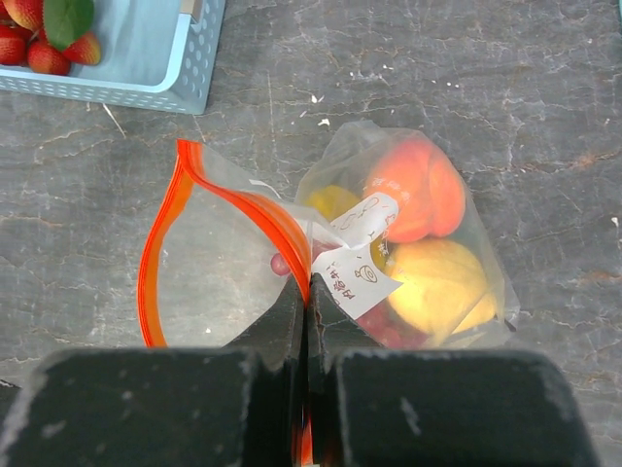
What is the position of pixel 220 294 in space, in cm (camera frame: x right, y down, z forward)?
(-8.9, 5.9, 37.3)

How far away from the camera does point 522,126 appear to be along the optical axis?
33.4cm

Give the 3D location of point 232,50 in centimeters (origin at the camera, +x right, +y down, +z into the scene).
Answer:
(-7.8, -18.5, 37.8)

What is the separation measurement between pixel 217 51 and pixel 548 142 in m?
0.325

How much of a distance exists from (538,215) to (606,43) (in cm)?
15.8

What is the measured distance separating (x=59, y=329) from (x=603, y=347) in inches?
20.59

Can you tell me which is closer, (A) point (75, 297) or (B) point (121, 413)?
(B) point (121, 413)

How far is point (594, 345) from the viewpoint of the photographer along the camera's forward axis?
32.0 centimetres

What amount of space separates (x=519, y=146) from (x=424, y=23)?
0.468 feet

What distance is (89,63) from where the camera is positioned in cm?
38.6

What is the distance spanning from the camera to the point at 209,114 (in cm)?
38.0

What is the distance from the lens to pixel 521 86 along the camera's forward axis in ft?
1.098

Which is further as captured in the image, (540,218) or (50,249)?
(50,249)

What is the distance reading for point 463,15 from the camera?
34.4cm

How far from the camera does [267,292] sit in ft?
1.200

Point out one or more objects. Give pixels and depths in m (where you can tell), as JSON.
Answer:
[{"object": "yellow fruit", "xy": [442, 282], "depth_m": 0.267}, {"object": "clear zip-top bag", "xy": [233, 263]}]

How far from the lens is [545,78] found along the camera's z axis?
0.332m

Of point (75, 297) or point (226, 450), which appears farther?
point (75, 297)
